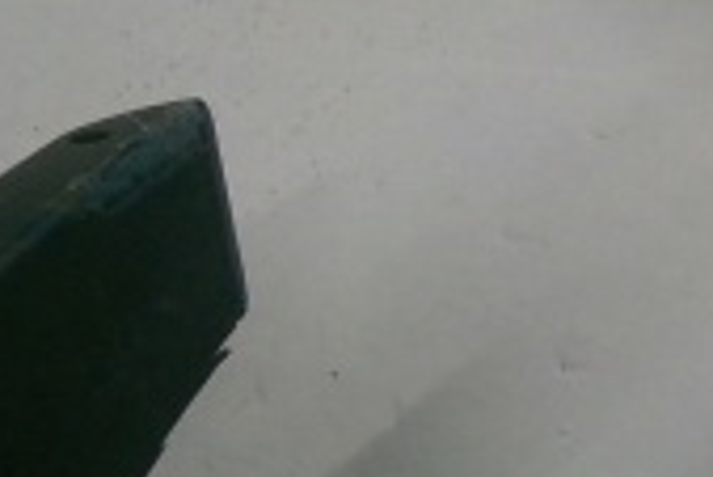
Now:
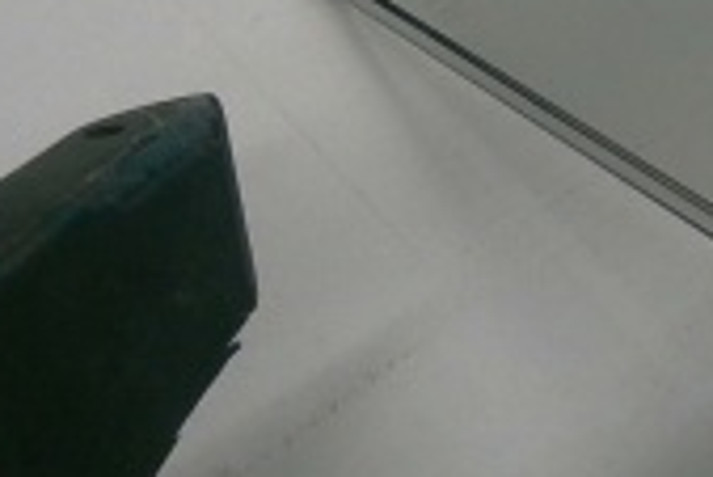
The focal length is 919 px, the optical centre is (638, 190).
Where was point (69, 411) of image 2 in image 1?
on the gripper
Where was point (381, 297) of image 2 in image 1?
out of view
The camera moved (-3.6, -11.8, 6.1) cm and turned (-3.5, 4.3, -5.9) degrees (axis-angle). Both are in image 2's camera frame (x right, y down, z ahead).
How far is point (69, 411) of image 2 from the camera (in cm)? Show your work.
Match in image 1: it moves with the camera, so can't triangulate
Depth by eye ≈ 6.2 cm
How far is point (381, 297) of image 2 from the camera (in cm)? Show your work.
Match in image 1: out of view, so can't triangulate
Depth by eye ≈ 12.1 cm
